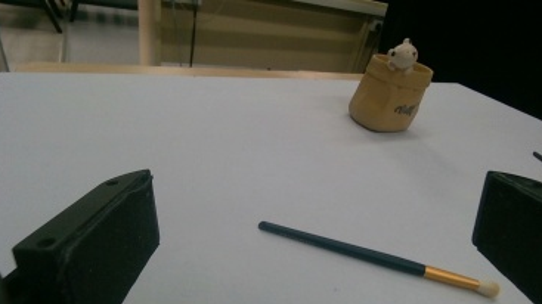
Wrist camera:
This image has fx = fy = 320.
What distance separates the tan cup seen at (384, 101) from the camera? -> The camera is 14.6 inches from the tan cup seen at (384, 101).
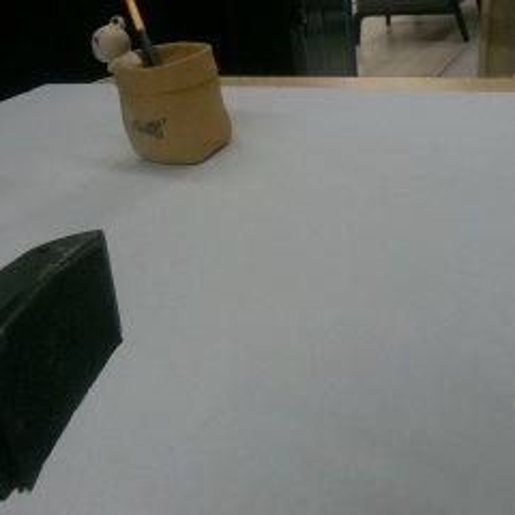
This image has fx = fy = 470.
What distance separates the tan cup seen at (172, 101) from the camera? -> The camera is 13.4 inches from the tan cup seen at (172, 101).
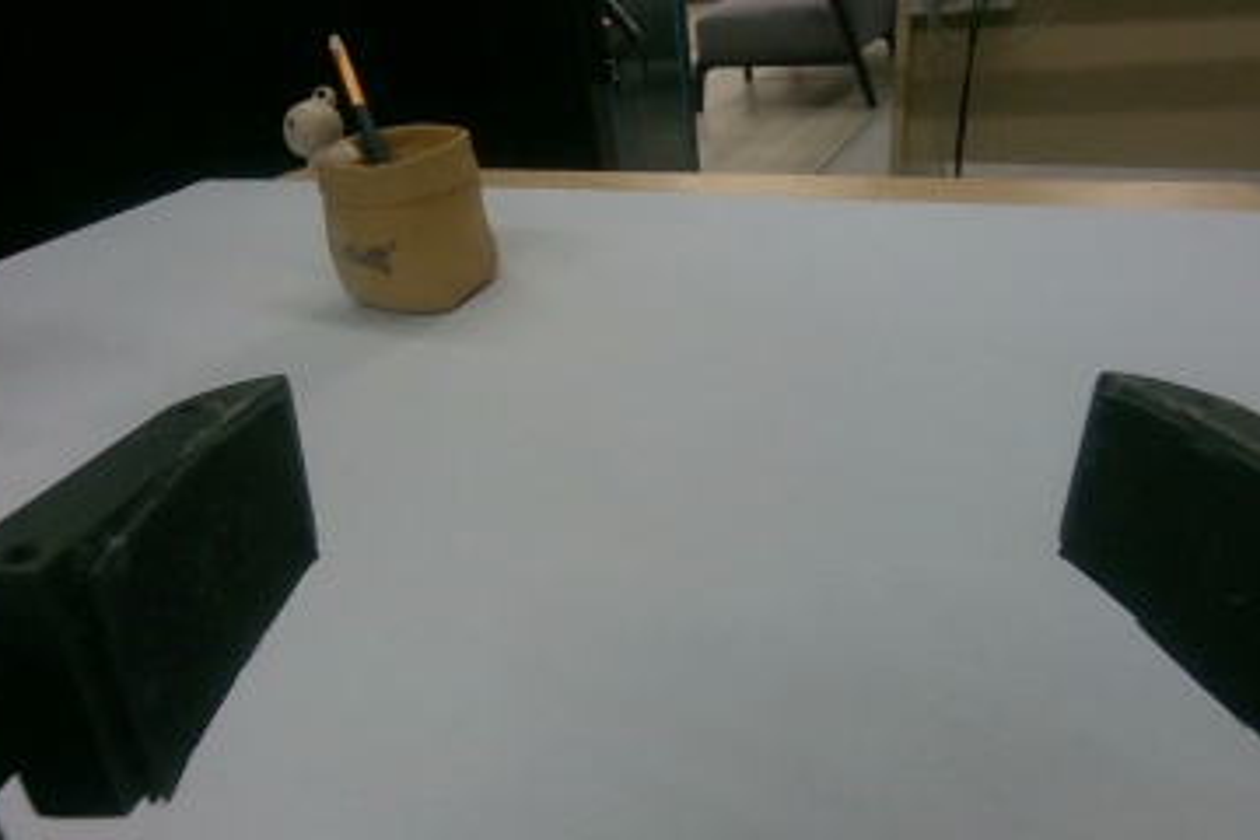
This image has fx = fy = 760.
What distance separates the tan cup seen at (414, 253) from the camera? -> The camera is 14.4 inches from the tan cup seen at (414, 253).
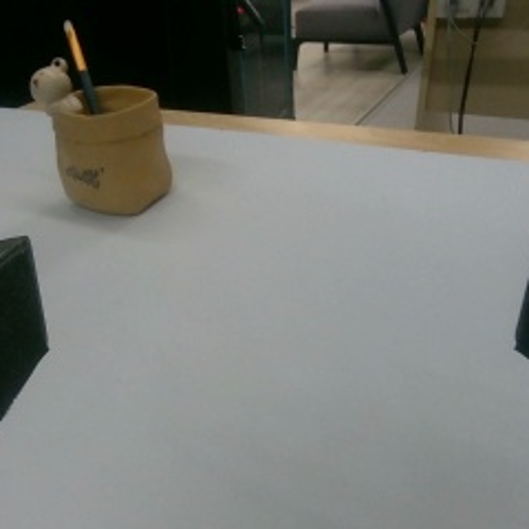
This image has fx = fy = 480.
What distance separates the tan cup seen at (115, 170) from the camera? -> The camera is 13.2 inches from the tan cup seen at (115, 170).
